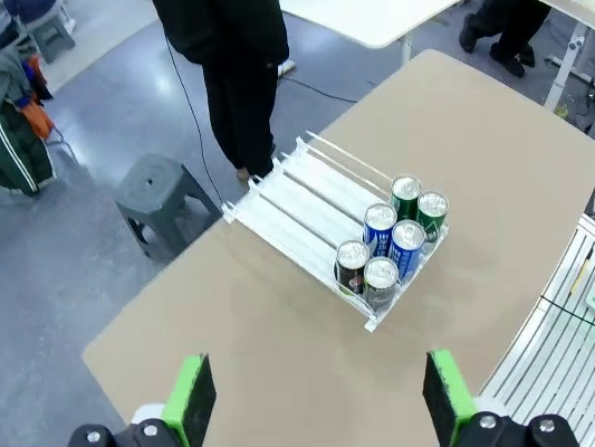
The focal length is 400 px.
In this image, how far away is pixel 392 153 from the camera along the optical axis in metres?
0.864

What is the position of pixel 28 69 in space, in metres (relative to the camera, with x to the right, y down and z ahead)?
(-1.542, -0.878, 1.810)

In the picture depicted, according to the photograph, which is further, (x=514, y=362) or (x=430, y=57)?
(x=430, y=57)

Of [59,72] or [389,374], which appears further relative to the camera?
[59,72]

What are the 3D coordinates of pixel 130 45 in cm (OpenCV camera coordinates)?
(-142.2, -149.8, 295.9)

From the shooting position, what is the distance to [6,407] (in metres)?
1.481

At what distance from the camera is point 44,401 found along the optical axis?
58.91 inches

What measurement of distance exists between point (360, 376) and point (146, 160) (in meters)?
1.309

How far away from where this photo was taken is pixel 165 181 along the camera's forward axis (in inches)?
59.60

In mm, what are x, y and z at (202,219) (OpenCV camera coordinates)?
(-457, -20, 1900)

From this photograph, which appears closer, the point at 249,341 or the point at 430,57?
the point at 249,341

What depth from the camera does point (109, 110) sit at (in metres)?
2.508

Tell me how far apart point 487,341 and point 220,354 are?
18.68 inches

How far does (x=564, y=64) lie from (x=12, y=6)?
12.863ft

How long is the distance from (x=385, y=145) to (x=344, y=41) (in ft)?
6.668

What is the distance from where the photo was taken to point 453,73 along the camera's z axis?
994mm

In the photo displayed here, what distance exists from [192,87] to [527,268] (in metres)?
2.356

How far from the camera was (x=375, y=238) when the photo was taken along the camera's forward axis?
2.079 feet

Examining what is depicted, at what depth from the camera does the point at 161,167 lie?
155.4 centimetres

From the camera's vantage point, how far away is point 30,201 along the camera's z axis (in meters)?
2.162

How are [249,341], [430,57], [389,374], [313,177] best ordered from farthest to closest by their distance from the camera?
1. [430,57]
2. [313,177]
3. [249,341]
4. [389,374]

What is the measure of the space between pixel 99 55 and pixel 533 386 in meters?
3.637

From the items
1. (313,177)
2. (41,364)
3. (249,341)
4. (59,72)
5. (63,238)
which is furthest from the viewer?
(59,72)
